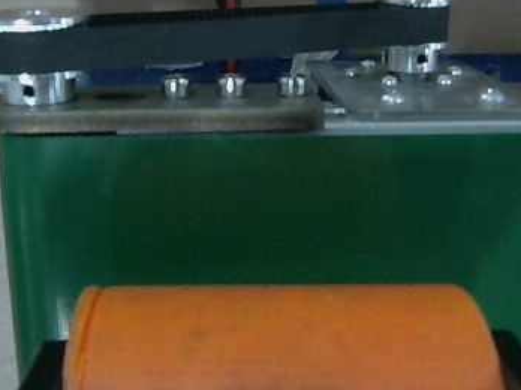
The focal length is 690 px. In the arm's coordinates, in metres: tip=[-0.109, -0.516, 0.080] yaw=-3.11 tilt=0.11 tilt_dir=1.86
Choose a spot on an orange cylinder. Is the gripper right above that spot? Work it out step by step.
Orange cylinder: at (280, 366)
Where the gripper would land: (246, 215)
Error right in the picture ≈ -0.001 m
Error up in the picture ≈ 0.019 m (measured in the arm's xy plane; from this camera angle, the point appears below the landing spot)
Picture right, in the arm's axes = (cos(yaw), sin(yaw)) = (cos(-3.11), sin(-3.11)) = (-1.000, -0.032)
Picture up, in the arm's axes = (-sin(yaw), cos(yaw)) = (0.032, -1.000)
Move = error right × picture right + error up × picture up = -0.001 × (-1.000, -0.032) + 0.019 × (0.032, -1.000) = (0.002, -0.019) m
New position = tip + move = (-0.109, -0.516) + (0.002, -0.019) = (-0.107, -0.535) m
Distance to move = √(0.002² + (-0.019)²) = 0.019 m
Lined up (within 0.02 m)? 0.019 < 0.02, so yes
